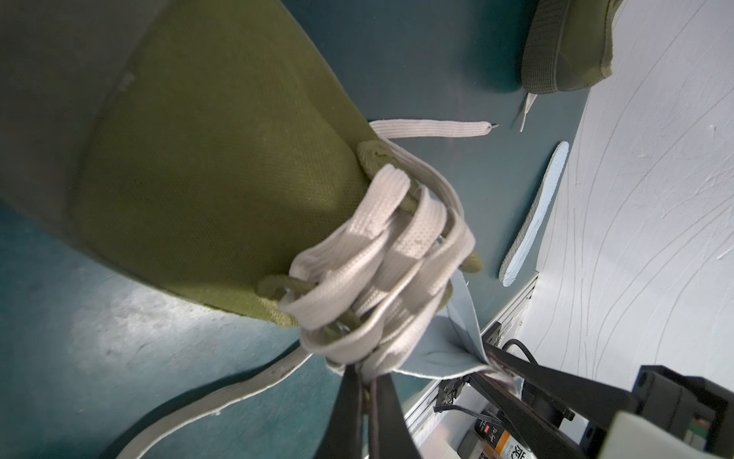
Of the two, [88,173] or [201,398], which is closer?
[88,173]

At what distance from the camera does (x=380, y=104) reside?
0.16 meters

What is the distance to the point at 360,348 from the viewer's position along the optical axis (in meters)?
0.08

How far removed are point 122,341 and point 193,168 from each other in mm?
83

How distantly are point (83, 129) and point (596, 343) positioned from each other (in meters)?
0.84

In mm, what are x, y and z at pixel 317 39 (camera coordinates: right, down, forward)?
(-22, -82, 123)

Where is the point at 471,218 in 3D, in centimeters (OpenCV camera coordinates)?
(12.2, -0.5, 29.1)

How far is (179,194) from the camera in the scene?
87mm

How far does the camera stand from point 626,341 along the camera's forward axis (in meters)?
0.54

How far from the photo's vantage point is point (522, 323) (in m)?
0.69

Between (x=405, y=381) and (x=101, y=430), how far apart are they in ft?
0.93

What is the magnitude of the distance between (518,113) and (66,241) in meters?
0.36

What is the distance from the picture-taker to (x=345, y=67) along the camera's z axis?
0.14 m

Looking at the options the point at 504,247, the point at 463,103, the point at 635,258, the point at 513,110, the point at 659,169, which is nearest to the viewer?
the point at 463,103

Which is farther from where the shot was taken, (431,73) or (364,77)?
(431,73)

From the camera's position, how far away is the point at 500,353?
19.1cm

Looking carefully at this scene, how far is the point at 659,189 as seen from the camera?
0.44m
